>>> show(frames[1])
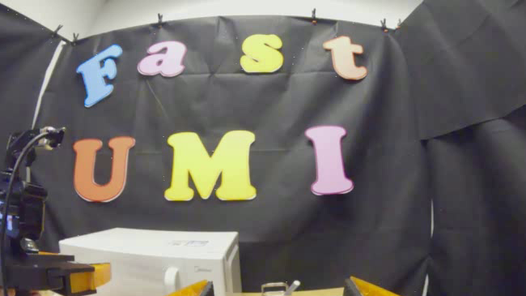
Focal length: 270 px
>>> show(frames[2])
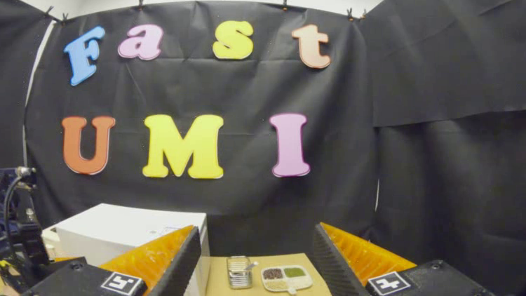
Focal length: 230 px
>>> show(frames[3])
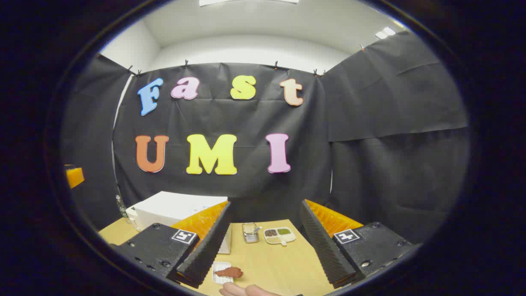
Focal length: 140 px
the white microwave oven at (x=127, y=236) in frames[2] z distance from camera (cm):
46
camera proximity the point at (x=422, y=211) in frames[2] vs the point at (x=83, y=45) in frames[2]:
point at (x=422, y=211) in frames[2]
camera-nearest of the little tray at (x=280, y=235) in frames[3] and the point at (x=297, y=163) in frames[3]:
little tray at (x=280, y=235) in frames[3]
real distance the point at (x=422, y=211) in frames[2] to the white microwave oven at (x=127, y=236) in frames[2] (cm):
99
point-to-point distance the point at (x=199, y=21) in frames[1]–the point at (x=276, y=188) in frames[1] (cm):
101
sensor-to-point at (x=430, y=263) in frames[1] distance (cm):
79
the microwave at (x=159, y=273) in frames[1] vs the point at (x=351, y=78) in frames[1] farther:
point at (x=351, y=78) in frames[1]
